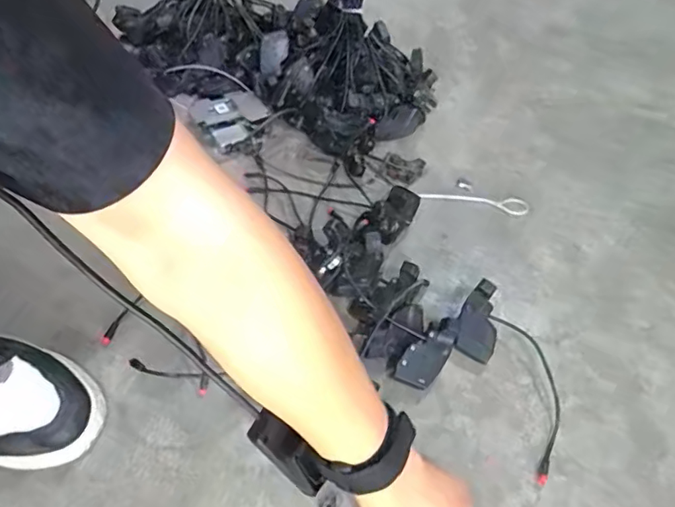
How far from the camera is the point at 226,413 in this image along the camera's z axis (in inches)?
19.32

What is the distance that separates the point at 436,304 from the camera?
0.575 m

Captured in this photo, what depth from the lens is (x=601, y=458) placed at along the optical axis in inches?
18.74

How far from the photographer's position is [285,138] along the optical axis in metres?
0.714

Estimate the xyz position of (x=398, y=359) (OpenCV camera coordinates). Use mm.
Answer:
(59, 103, 500)

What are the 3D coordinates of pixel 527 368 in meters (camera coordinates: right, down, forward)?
(0.192, 0.116, 0.522)

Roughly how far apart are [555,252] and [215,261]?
1.598 ft

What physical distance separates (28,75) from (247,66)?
1.953 ft

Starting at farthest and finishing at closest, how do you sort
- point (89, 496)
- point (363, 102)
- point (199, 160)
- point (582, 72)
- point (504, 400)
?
point (582, 72) → point (363, 102) → point (504, 400) → point (89, 496) → point (199, 160)

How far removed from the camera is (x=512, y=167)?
2.313 feet

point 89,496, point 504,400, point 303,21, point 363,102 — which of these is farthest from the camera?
point 303,21

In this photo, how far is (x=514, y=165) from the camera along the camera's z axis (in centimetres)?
70.7

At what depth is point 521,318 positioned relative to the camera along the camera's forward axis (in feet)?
1.834

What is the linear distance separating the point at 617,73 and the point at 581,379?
585 millimetres

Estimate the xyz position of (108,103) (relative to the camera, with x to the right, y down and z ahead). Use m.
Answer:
(-0.088, -0.058, 0.199)

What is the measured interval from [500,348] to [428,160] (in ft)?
0.942

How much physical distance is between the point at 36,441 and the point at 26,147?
1.131 ft

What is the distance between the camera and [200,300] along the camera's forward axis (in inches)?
10.06

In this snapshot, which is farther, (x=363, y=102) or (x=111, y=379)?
(x=363, y=102)

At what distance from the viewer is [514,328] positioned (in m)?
0.536

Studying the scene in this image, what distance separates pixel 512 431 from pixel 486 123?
0.450 meters

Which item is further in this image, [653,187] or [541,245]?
[653,187]
